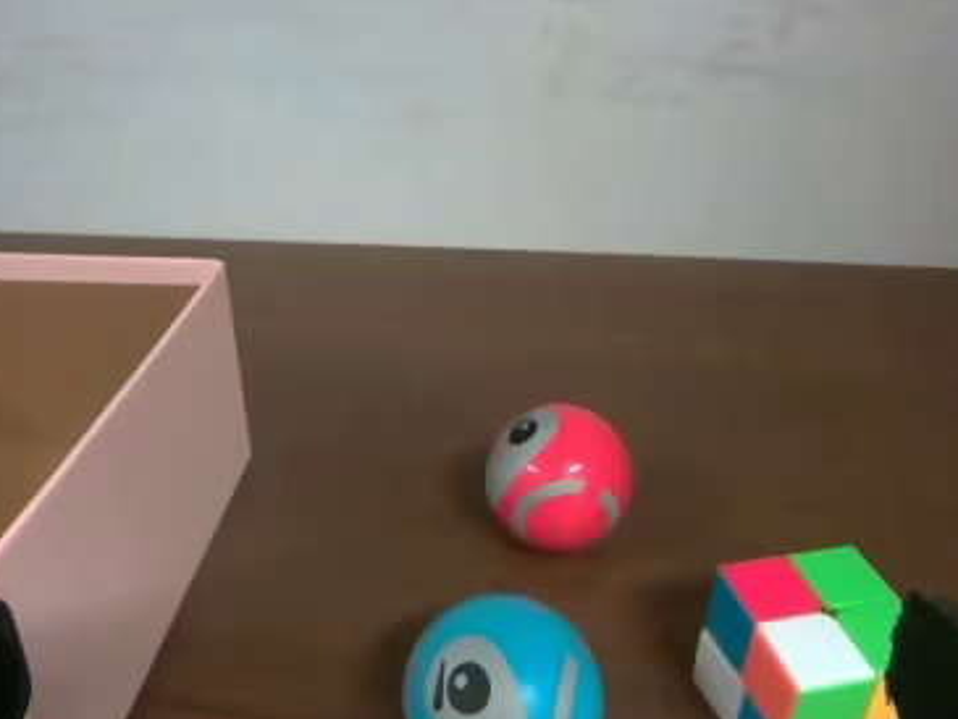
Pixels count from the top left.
If this photo were rotated 90 degrees counterclockwise, would the blue ball located at (499, 694) be above or below the colour cube located at (809, 665)?
=> below
Which side of the red ball located at (560, 476), left or right from the camera's view, is farther from the colour cube located at (809, 665) for a hand to reach in?
=> left
